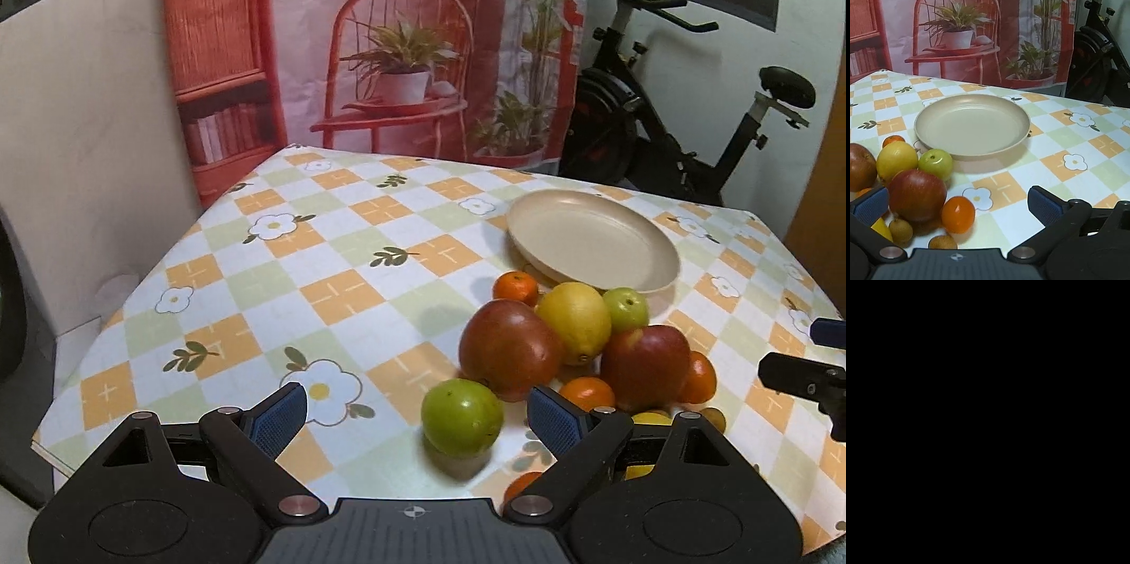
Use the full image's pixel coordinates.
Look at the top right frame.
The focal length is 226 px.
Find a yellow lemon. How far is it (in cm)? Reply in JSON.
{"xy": [897, 161], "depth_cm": 27.3}
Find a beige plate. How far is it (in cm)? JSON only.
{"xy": [974, 126], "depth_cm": 40.3}
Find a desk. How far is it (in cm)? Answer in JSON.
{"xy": [1094, 144], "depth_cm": 34.2}
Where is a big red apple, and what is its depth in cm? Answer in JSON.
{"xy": [917, 195], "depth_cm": 22.1}
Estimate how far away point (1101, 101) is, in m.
1.243
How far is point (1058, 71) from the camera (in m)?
1.233
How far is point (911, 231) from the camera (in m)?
0.222
